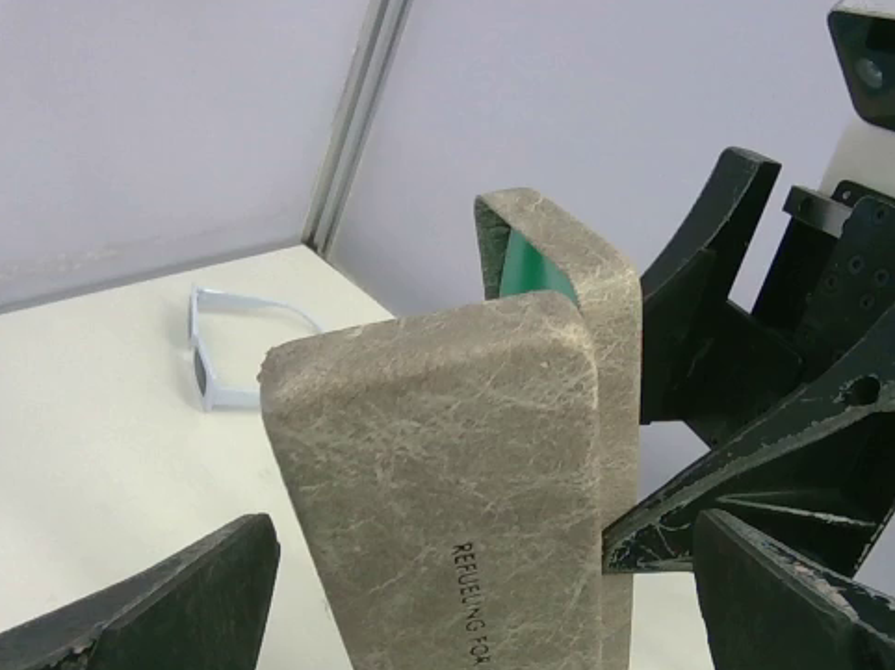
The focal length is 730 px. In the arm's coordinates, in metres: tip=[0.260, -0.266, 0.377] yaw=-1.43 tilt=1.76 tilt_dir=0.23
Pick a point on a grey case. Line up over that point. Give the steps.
Grey case: pixel (433, 438)
Going straight down, the gripper lands at: (432, 610)
Gap right in the picture ≈ -0.015 m
Gap up in the picture ≈ 0.006 m
Picture right, in the arm's axes = (cos(yaw), sin(yaw)) = (cos(-1.43), sin(-1.43)) = (0.140, -0.990)
Picture up, in the arm's axes = (-sin(yaw), cos(yaw)) = (0.990, 0.140)
Move = gap right * picture right + gap up * picture up = -0.015 * (0.140, -0.990) + 0.006 * (0.990, 0.140) = (0.004, 0.016) m
Target = tip + move = (0.260, -0.266) + (0.004, 0.016) = (0.264, -0.250) m
Distance to move = sqrt(0.004^2 + 0.016^2) = 0.016 m
Lined up before the move (within 0.02 m)? 0.016 < 0.02, so yes
